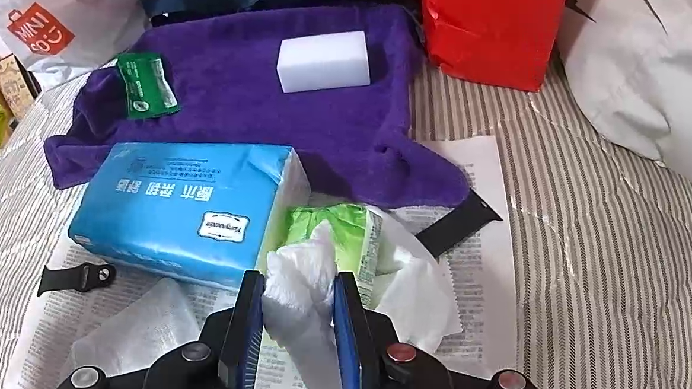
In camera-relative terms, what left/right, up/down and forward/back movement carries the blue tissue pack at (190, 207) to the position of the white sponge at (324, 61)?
8.6 cm to the right, 12.1 cm up, 9.6 cm forward.
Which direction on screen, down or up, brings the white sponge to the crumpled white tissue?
Down.
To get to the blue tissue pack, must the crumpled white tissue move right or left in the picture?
Left.
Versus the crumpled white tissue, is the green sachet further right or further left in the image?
Left.
